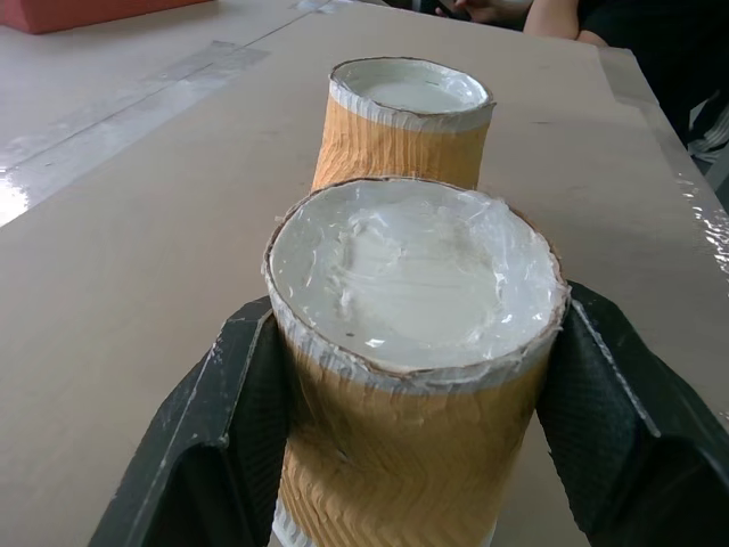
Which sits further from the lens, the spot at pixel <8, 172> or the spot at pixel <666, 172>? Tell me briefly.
I think the spot at pixel <666, 172>.
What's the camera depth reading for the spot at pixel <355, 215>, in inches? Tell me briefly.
Somewhere near 3.8 in.
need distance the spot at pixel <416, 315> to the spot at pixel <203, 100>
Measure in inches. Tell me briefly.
Somewhere around 11.6 in.
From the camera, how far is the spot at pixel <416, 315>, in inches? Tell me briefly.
Maybe 2.9 in.
